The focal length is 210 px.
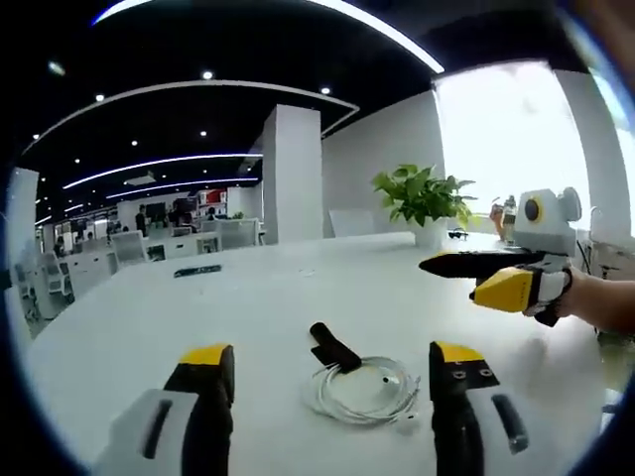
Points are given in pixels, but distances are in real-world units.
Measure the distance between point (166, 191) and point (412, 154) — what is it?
18.982ft

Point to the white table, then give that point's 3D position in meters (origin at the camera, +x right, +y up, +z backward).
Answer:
(248, 317), at (-0.116, -0.098, -0.282)

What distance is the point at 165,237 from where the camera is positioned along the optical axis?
186.8 centimetres

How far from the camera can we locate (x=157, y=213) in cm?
344.7

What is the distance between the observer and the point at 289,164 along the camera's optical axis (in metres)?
2.640

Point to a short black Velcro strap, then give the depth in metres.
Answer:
(334,346), 0.205 metres

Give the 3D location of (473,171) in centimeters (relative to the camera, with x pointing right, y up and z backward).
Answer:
(154.6, 84.3, -169.6)

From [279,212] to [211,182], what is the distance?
3.560m

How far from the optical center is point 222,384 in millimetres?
65

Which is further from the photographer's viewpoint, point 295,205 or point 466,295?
point 295,205

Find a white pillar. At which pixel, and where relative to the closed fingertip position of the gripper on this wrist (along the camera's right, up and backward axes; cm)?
(293,174), offset (-46.0, 109.6, -256.9)

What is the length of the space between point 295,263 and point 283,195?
7.373 ft

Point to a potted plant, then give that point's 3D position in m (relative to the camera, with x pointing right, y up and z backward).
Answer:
[425, 198], at (0.367, 0.195, -0.709)

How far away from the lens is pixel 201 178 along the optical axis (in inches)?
184.00

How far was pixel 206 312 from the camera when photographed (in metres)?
0.288

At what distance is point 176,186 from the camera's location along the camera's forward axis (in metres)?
4.423

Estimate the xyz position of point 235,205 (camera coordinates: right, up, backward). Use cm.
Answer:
(-245.5, 121.1, -515.9)

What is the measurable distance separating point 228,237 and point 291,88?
2105 mm

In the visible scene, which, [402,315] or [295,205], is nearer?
[402,315]

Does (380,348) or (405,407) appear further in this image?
(380,348)

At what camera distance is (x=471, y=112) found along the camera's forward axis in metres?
1.493
